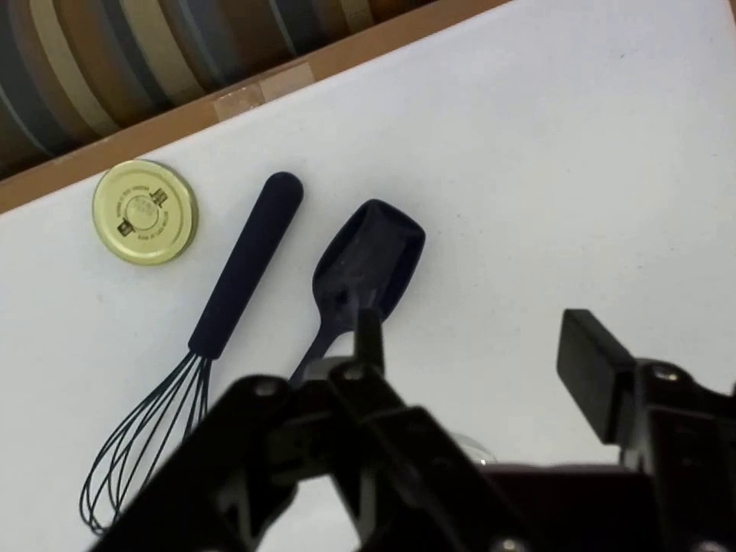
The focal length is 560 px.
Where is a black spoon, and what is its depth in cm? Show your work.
Position in the image: (369, 261)
Endpoints: (313, 275), (386, 318)
Size in pixels = √((386 − 313)² + (318 − 275)²) = 85 px
Real size ≈ 5.3 cm
Depth = focal length × real size / size in pixels = 560 × 5.3 / 85 = 34.9 cm
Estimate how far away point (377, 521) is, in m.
0.101
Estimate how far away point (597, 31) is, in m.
0.320
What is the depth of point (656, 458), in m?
0.089
